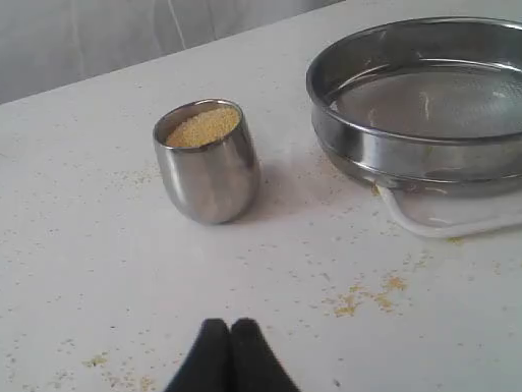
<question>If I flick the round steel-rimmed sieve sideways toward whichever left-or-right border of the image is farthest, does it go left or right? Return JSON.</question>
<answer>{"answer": "left"}</answer>
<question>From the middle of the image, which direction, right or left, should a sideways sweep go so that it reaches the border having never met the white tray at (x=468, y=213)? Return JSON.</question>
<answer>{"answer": "left"}</answer>
